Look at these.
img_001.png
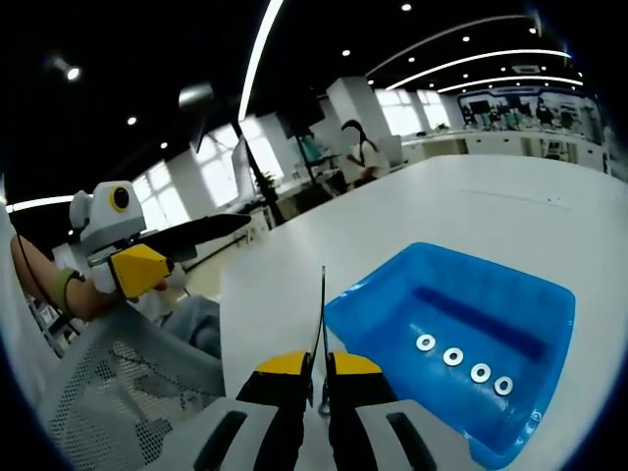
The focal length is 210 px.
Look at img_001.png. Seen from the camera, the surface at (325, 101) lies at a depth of 377.3 centimeters.
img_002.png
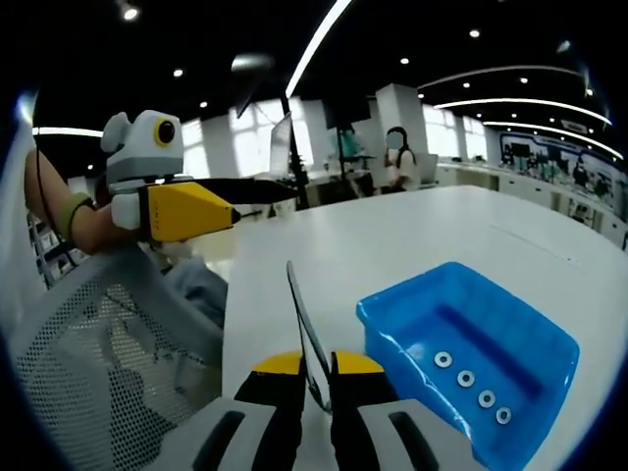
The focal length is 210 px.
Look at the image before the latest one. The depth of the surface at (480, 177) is 42.4 centimeters.
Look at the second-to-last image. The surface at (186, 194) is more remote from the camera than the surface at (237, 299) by 303.8 centimeters.
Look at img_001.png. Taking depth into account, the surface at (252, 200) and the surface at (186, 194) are 370.1 centimeters apart.
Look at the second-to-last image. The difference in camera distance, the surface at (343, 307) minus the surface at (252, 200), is -50.4 centimeters.
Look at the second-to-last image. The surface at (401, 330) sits 16.6 centimeters from the camera.
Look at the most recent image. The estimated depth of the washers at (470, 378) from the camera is 10.5 centimeters.
